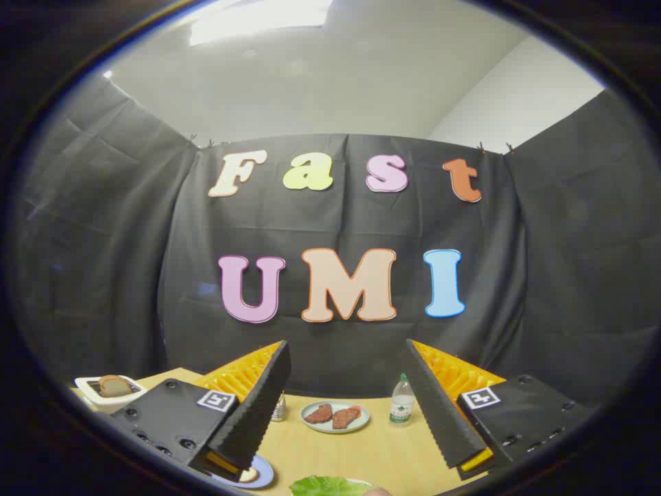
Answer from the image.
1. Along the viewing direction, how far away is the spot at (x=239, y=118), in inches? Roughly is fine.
about 72 inches
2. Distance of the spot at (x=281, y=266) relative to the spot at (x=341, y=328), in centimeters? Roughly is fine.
about 34 centimeters
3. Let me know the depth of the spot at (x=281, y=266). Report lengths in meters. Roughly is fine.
about 0.83 meters
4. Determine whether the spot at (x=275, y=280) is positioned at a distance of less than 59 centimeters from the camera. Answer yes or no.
no
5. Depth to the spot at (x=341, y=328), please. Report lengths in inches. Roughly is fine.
about 30 inches
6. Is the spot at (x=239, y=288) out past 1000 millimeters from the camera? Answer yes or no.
no
